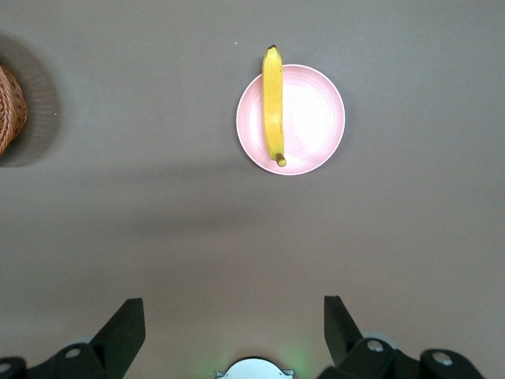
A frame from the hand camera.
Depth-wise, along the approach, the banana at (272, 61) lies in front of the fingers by 14 in.
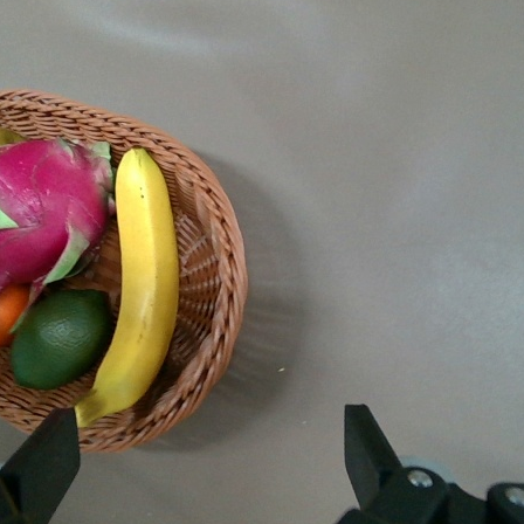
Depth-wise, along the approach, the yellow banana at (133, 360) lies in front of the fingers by 6 in.
